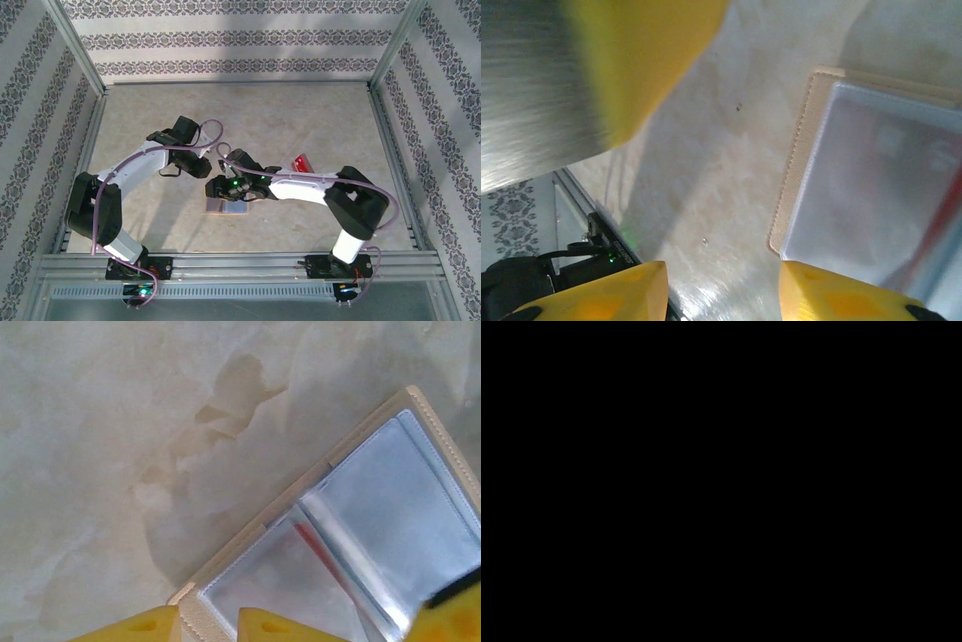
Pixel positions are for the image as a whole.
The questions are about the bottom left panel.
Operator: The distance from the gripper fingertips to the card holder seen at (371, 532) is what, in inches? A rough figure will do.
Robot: 5 in
